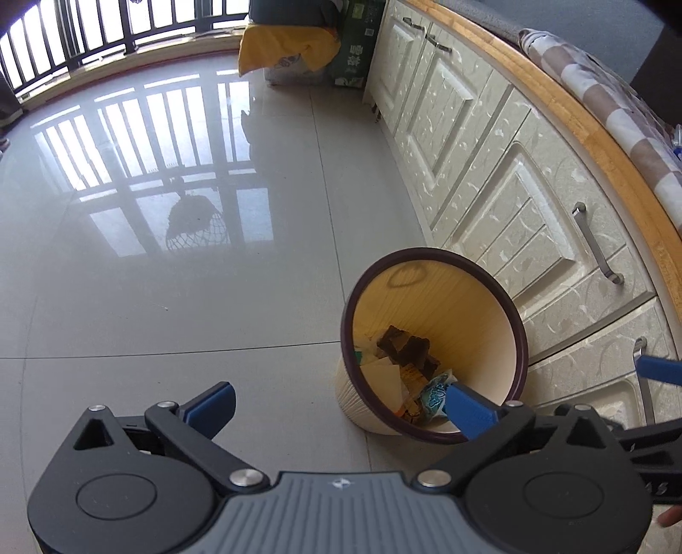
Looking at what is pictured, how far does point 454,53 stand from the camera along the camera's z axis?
433 mm

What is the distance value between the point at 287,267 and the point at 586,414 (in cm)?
63.0

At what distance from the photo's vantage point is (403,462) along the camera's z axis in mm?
528

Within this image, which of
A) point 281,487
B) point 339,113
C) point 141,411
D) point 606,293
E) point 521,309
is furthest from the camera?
point 339,113

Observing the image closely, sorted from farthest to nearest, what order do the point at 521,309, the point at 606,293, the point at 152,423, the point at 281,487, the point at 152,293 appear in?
the point at 152,293
the point at 521,309
the point at 606,293
the point at 152,423
the point at 281,487

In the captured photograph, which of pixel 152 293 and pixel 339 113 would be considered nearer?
pixel 152 293

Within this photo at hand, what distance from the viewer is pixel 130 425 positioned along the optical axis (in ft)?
0.267

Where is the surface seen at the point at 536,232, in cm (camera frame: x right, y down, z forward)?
(26.2, -10.5, 35.9)

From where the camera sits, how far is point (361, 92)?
1.043 m

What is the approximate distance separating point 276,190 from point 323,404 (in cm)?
52.8

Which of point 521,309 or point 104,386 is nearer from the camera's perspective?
point 521,309

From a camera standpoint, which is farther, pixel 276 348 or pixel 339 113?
pixel 339 113

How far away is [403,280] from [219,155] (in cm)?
68.9

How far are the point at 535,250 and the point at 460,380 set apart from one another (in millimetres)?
244

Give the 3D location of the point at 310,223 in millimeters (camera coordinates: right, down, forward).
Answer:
(-68, -202, 720)

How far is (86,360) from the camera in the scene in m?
0.503

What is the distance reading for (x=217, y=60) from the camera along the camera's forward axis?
3.593ft

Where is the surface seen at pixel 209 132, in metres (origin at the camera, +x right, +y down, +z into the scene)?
(-0.417, -0.568, 0.838)

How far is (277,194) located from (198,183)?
0.226 m

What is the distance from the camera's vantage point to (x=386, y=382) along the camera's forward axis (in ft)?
1.653

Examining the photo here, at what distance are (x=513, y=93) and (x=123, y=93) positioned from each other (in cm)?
153.4

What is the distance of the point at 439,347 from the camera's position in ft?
1.780

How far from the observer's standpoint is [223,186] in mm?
741
